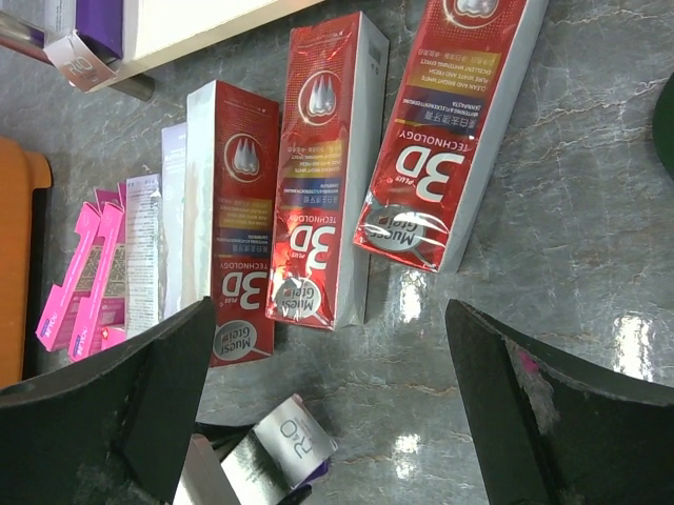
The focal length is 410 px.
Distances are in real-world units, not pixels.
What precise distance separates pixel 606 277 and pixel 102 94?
50.6 cm

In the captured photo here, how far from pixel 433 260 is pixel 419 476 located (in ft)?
0.472

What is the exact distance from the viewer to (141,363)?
93mm

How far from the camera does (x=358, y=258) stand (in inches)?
10.19

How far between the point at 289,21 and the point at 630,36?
0.233 m

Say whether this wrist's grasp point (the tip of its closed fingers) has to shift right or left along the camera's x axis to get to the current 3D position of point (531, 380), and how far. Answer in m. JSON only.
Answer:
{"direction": "right", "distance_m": 0.043}

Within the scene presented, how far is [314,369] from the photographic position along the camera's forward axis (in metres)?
0.302

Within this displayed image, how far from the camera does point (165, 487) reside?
0.106 m

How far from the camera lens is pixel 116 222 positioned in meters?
0.369

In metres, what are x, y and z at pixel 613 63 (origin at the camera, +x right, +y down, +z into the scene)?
(0.148, -0.101, 0.217)

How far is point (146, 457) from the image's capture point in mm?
95

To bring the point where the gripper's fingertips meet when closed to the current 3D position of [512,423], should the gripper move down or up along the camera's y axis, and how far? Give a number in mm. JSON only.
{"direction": "down", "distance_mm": 19}

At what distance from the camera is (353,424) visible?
0.285 m

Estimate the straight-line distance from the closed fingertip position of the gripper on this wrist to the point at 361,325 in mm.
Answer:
140

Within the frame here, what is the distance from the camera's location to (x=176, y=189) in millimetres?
330

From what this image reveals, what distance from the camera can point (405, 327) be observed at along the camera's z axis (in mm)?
269

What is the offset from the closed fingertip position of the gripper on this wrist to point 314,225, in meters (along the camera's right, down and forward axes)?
(-0.011, -0.038, 0.114)

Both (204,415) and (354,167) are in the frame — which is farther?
(204,415)

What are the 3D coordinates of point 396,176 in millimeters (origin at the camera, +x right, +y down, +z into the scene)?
(35, -44, 234)

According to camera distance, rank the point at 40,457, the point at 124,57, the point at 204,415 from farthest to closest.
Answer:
1. the point at 204,415
2. the point at 124,57
3. the point at 40,457

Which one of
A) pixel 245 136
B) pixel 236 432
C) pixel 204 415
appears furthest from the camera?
pixel 204 415

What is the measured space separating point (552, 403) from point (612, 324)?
17.0 centimetres

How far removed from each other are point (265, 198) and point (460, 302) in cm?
20.3

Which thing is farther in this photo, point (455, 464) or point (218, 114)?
point (218, 114)

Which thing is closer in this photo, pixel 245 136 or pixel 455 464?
pixel 455 464

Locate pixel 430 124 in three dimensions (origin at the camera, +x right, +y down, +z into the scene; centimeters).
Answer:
(5.2, -7.0, 22.4)
